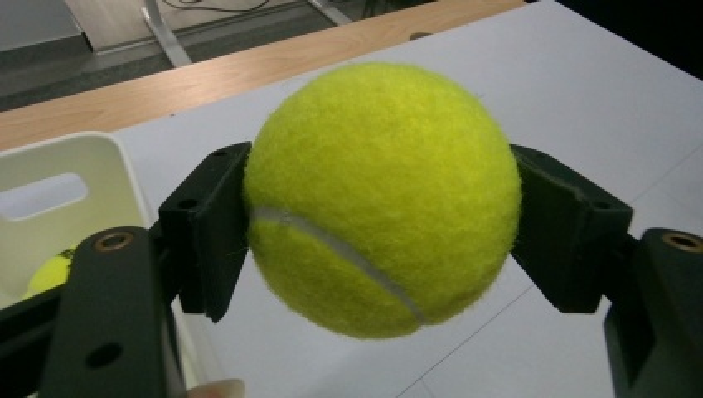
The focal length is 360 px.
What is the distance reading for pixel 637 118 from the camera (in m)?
0.407

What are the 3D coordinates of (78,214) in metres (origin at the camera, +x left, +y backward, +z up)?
(0.165, -0.215, -0.009)

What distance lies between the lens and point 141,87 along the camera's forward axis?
386mm

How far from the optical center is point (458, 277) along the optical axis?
3.04 inches

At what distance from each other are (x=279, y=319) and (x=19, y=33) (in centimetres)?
178.1

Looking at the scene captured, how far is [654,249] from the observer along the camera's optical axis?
0.068 m

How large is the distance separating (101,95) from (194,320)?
0.289 m

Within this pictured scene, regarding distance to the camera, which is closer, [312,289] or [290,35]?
[312,289]

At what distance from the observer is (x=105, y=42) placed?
1530mm

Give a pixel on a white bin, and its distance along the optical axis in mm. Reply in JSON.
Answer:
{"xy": [100, 178], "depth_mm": 205}

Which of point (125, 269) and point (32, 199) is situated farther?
point (32, 199)

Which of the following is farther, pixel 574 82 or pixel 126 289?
pixel 574 82

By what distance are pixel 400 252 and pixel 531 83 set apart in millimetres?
436

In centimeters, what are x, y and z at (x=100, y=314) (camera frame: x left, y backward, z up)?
(4.0, -5.6, -1.8)

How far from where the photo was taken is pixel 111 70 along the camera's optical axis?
1.429m

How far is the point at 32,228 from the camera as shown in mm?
206

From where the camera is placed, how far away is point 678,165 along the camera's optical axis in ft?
1.204

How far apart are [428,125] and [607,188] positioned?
0.342 m
